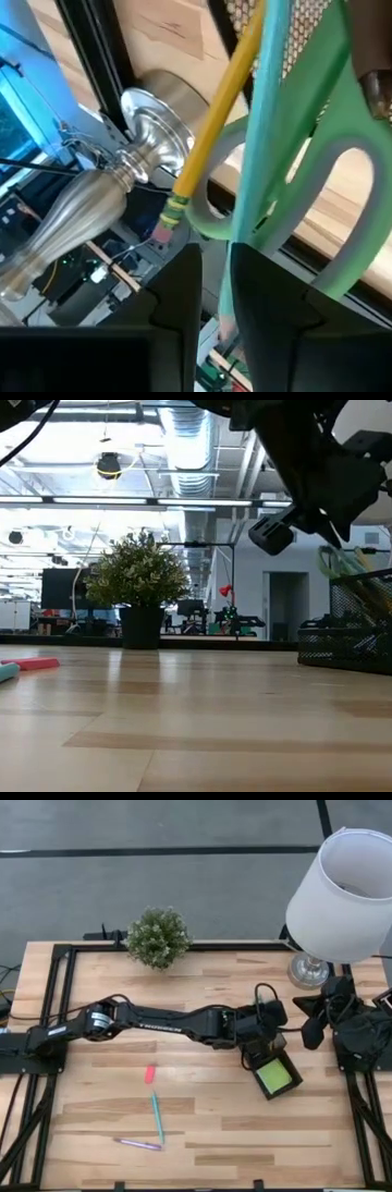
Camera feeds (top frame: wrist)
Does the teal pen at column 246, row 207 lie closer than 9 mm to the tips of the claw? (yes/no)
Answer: No
